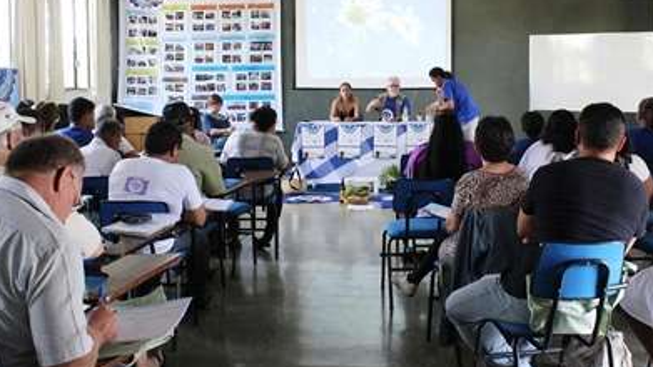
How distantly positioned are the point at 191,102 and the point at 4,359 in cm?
1162

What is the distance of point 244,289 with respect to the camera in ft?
19.1

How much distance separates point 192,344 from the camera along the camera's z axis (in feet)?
15.1

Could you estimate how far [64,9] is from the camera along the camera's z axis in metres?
12.4

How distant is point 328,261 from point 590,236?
365 cm

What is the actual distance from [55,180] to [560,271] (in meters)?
1.77

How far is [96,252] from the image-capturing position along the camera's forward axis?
334cm

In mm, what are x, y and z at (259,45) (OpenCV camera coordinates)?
(-964, -1989, 13398)

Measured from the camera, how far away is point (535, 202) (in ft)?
10.9

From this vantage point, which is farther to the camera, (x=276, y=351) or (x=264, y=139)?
(x=264, y=139)

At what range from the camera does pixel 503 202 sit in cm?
402

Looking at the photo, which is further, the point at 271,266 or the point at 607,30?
the point at 607,30

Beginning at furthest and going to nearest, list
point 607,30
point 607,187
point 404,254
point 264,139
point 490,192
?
1. point 607,30
2. point 264,139
3. point 404,254
4. point 490,192
5. point 607,187

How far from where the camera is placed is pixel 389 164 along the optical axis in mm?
10966

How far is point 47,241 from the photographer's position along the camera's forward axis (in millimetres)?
2040

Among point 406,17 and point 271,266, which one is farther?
point 406,17

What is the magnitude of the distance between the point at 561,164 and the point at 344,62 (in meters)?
10.1

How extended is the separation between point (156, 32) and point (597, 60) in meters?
6.25

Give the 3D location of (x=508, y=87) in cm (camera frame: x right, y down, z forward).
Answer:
(260, -137, 1325)

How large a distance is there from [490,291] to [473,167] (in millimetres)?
2380

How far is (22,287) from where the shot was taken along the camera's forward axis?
203 centimetres

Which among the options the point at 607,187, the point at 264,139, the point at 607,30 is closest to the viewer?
the point at 607,187

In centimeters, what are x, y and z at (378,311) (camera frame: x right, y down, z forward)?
(29, 72, 524)
